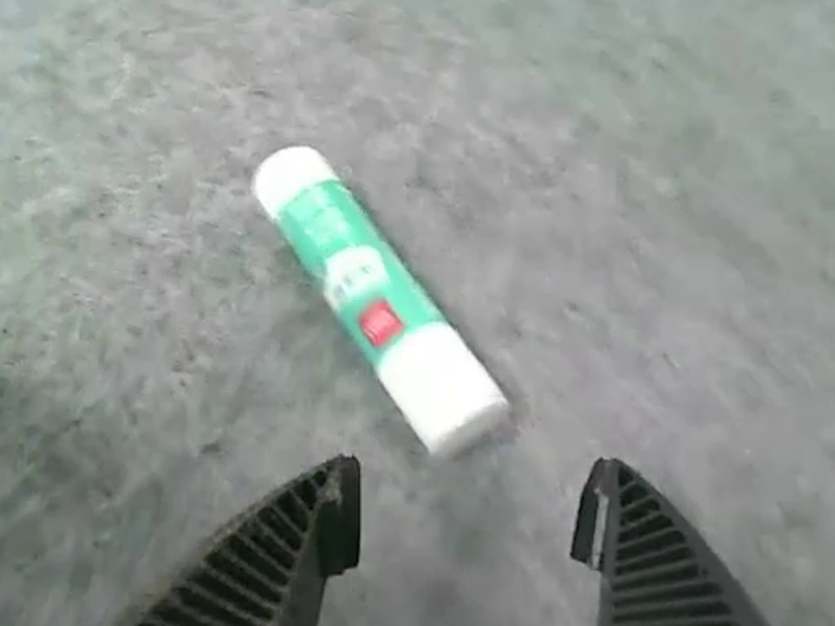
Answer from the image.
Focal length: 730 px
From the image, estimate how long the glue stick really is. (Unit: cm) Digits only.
8.6
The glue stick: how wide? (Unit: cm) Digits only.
2.0
